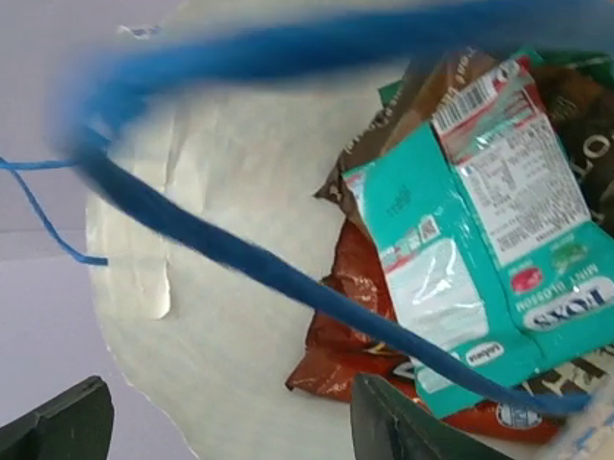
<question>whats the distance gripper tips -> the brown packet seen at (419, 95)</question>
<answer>approximately 266 mm</answer>
